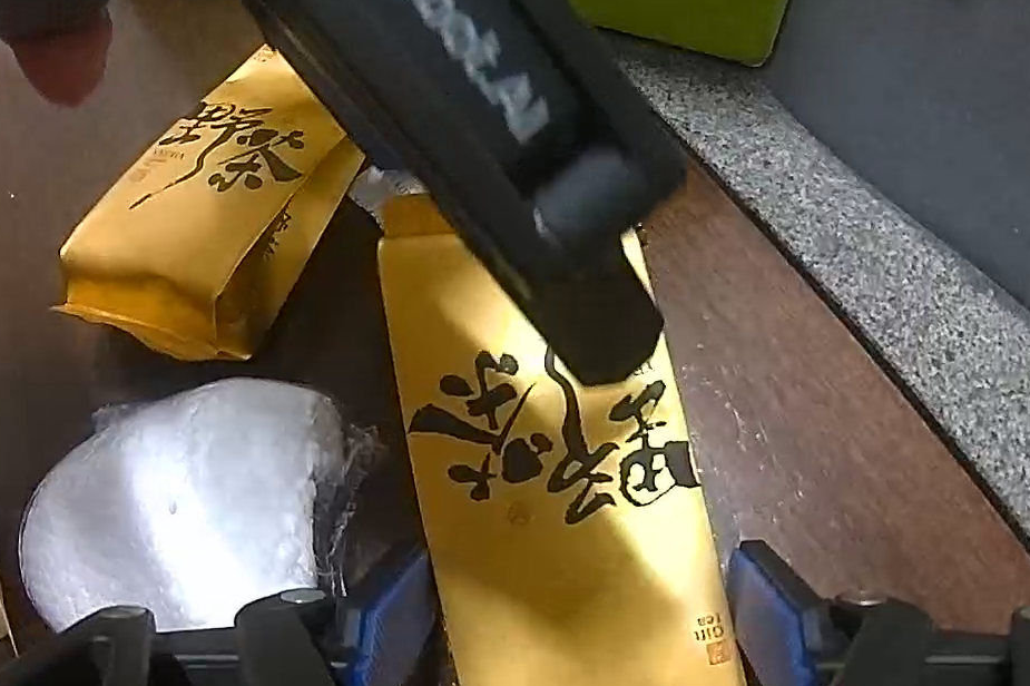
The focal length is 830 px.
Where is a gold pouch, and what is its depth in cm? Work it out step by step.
Position in the image: (580, 546)
Opposite edges: (420, 513), (694, 460)
Apparent size = sqrt((694 - 420)^2 + (513 - 460)^2) = 279 px
Physical size ≈ 4.8 cm
Depth = focal length * physical size / apparent size = 830 * 4.8 / 279 = 14.3 cm
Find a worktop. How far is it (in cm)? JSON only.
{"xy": [824, 434], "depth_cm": 18.5}
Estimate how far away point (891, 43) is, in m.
0.25
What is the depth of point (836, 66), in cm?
24.5
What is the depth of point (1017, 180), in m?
0.22
